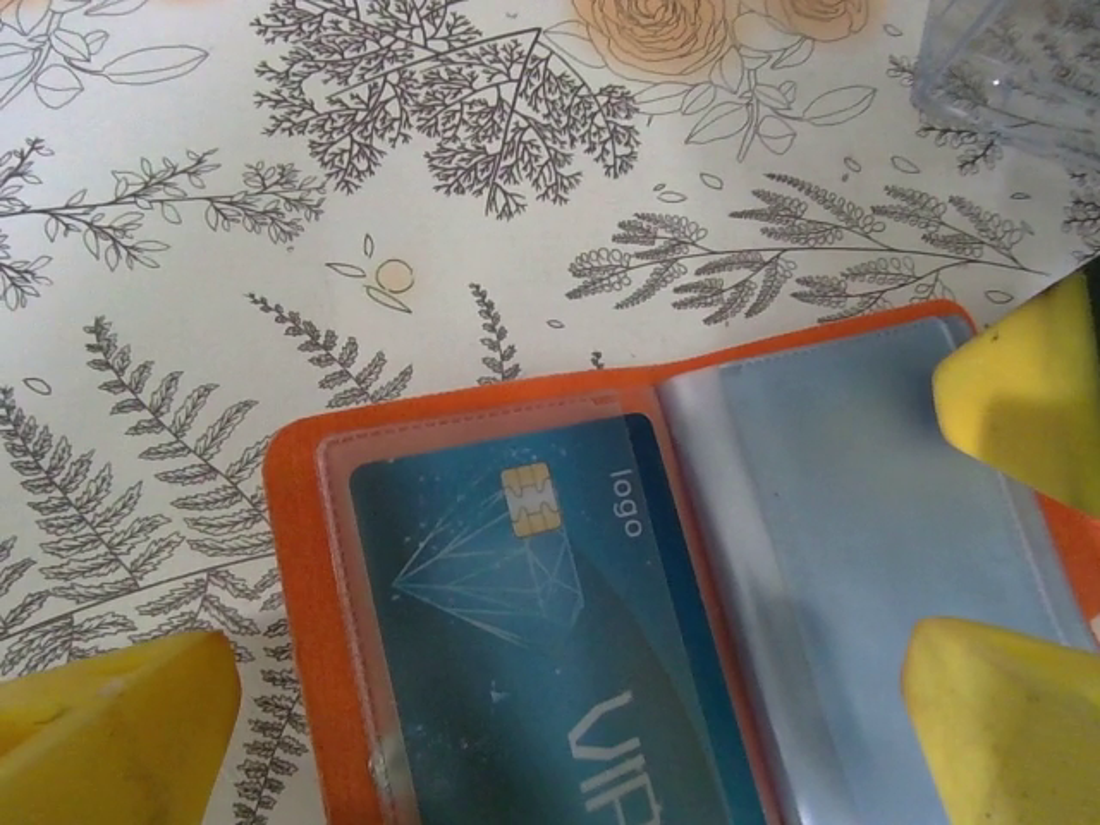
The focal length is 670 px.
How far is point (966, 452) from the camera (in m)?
0.118
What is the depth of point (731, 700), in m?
0.112
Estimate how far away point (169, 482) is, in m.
0.122
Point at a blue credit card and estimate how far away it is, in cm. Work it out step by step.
Pixel: (552, 657)
Edge pixels: (390, 681), (703, 613)
Apparent size = √((703 − 390)² + (681 − 613)²) = 320 px
Physical size ≈ 5.2 cm
Distance from the camera = focal length × physical size / apparent size = 670 × 5.2 / 320 = 10.9 cm
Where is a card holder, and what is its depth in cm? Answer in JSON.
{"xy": [849, 528], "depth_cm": 11.9}
